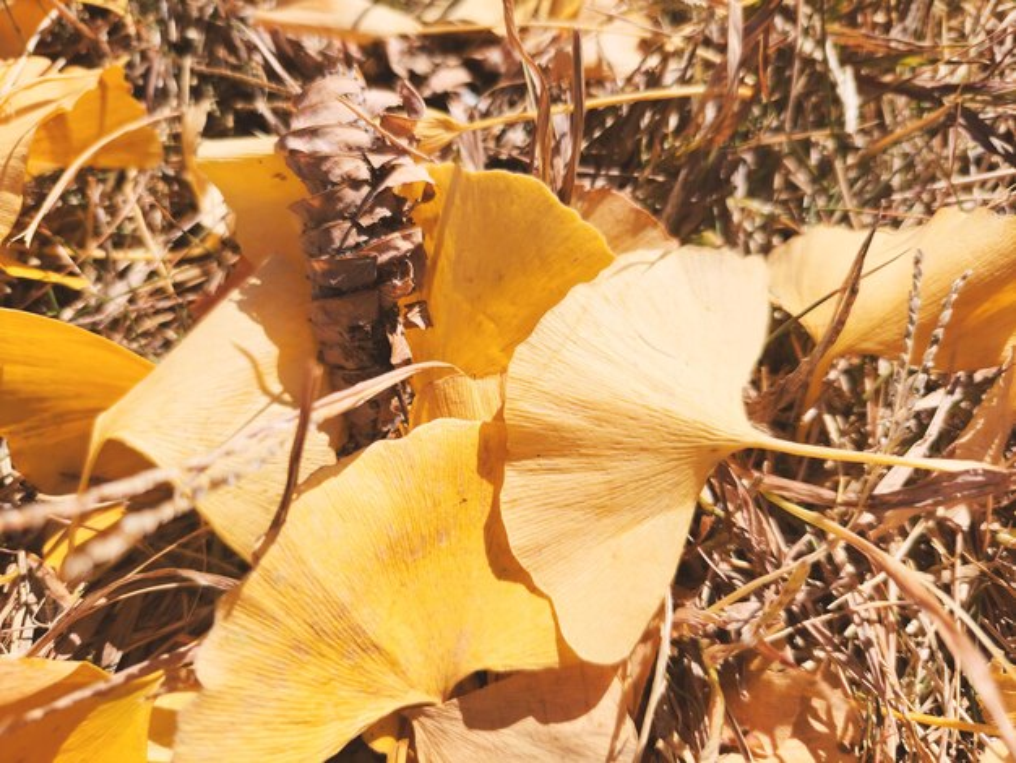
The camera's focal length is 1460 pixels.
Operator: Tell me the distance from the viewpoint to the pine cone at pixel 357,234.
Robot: 240 mm
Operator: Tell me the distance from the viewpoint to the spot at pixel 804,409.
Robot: 281 mm
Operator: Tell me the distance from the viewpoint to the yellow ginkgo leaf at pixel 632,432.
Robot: 236 mm
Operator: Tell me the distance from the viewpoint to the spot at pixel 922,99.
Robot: 310 mm
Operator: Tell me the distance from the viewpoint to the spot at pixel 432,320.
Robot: 252 mm
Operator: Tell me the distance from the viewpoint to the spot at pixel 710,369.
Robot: 243 mm
